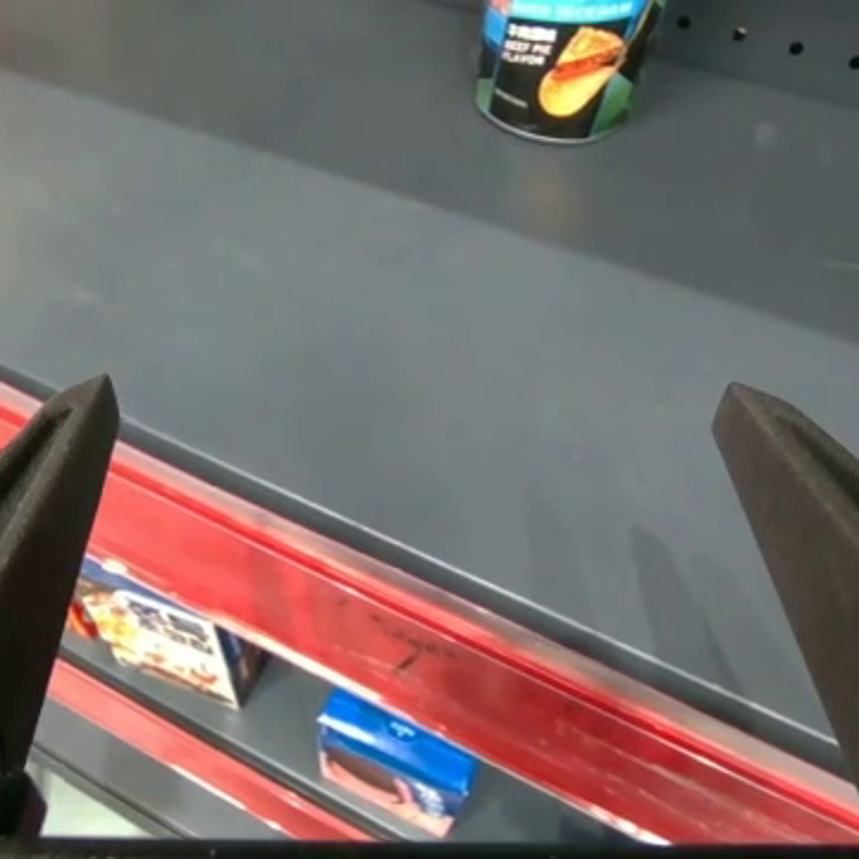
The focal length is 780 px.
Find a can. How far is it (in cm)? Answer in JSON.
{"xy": [564, 46], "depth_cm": 31.3}
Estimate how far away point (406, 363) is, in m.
0.271
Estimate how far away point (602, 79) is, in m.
0.325
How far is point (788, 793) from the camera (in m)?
0.194
